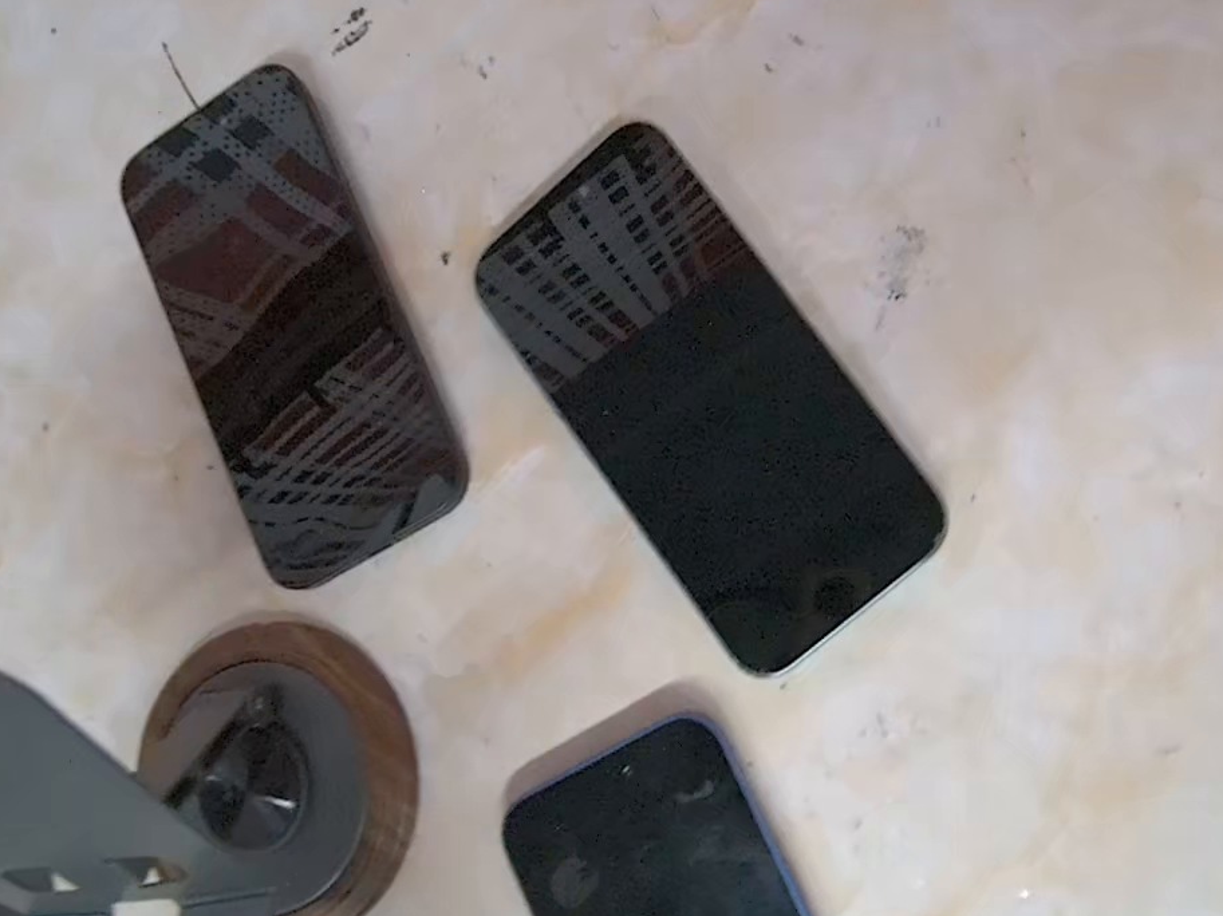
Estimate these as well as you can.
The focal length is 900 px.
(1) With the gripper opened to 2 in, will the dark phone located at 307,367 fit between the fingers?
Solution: No.
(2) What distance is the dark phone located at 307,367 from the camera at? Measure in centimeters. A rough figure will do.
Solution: 28 cm.
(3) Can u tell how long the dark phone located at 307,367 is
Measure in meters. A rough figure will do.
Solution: 0.15 m.
